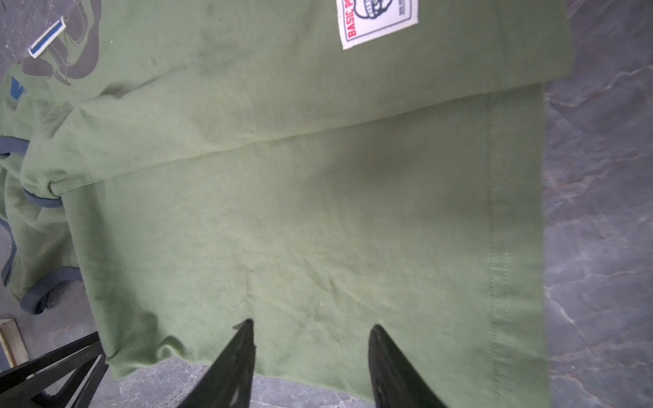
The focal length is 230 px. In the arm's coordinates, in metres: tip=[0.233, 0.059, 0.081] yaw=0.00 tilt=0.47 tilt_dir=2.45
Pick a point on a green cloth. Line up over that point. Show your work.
Green cloth: pixel (318, 211)
Spot straight below the gripper: (348, 264)
Error right in the picture ≈ -0.022 m
Error up in the picture ≈ 0.034 m
Picture right, in the arm's axes = (cos(yaw), sin(yaw)) = (cos(0.00), sin(0.00)) = (1.000, 0.000)
Picture up, in the arm's axes = (-sin(yaw), cos(yaw)) = (0.000, 1.000)
Move = error right × picture right + error up × picture up = -0.022 × (1.000, 0.000) + 0.034 × (0.000, 1.000) = (-0.022, 0.034) m
New position = tip + move = (0.233, 0.059) + (-0.022, 0.034) = (0.211, 0.093) m
Length of the move = √((-0.022)² + 0.034²) = 0.040 m
Lined up before moving (within 0.02 m)? 0.040 ≥ 0.02, so no
